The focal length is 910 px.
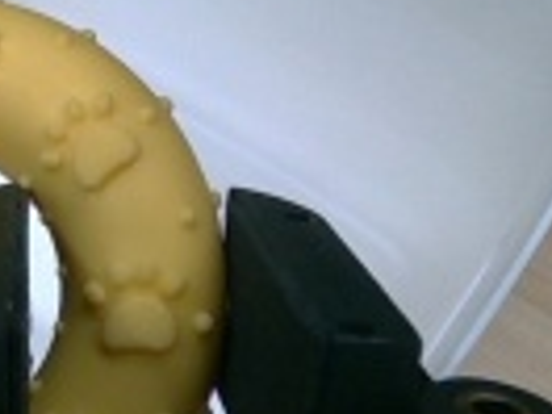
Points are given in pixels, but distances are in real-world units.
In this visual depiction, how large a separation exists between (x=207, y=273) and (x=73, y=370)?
17mm

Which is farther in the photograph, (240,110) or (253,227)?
(240,110)

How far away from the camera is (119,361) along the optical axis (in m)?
0.09

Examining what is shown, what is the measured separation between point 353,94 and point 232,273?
24.3cm

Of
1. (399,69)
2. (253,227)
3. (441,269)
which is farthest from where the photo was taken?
(441,269)

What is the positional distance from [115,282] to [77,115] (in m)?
0.02

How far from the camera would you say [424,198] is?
34.4 cm

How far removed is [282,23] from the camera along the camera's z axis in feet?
1.07

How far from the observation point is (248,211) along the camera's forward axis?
9.8cm

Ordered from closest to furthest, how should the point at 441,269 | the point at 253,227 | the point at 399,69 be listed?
the point at 253,227 < the point at 399,69 < the point at 441,269

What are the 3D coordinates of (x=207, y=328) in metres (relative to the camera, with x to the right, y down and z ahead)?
(-0.007, 0.013, 0.096)

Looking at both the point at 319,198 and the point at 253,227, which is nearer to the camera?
the point at 253,227

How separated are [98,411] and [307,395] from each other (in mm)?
26

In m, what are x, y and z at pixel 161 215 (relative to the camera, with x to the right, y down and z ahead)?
(-0.012, 0.001, 0.095)

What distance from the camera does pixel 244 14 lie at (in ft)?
1.10

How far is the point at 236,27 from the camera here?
343 mm

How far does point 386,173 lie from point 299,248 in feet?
0.86

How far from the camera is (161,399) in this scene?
3.72 inches

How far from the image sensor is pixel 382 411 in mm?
79

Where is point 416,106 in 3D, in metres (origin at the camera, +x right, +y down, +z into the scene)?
(0.044, -0.033, 0.320)

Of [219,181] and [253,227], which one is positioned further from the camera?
[219,181]

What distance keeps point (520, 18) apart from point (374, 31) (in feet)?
0.16

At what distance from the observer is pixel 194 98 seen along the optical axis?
1.241 feet
